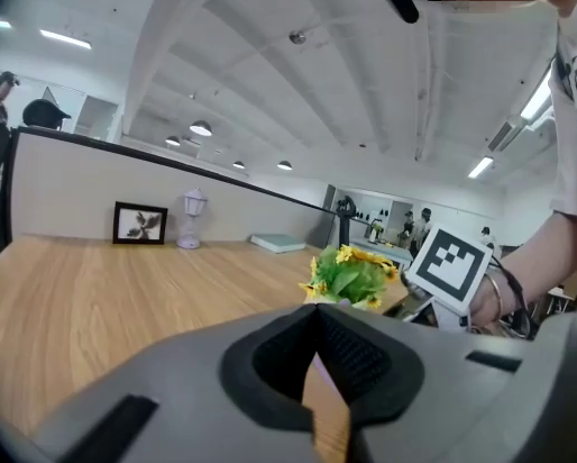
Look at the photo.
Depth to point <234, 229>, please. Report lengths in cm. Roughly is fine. around 72 cm
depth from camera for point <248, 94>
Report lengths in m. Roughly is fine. around 3.45 m
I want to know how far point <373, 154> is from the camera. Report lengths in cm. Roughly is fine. around 480 cm
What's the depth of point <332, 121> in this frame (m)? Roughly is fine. around 4.02 m
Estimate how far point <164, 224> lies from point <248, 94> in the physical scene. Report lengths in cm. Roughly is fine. around 450 cm
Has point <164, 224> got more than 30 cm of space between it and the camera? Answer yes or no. yes
